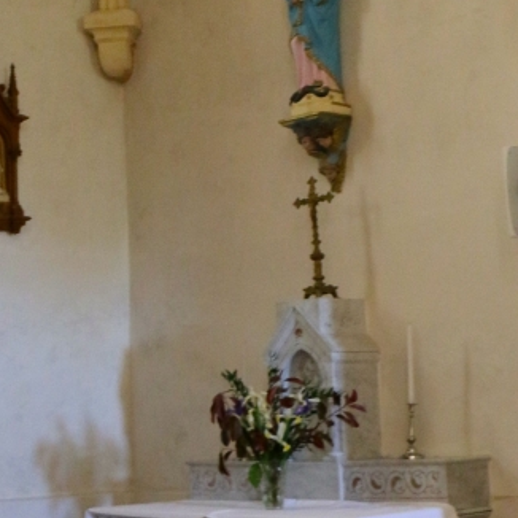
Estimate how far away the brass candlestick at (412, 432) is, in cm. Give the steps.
Opposite edges: (409, 402), (416, 460)
Actual span ~ 28.2 cm
Apparent span = sqrt((416 - 409)**2 + (460 - 402)**2) = 58 px
Focal length ~ 1580 px
Distance from the camera = focal length * actual span / apparent span = 1580 * 28.2 / 58 = 768.2 cm
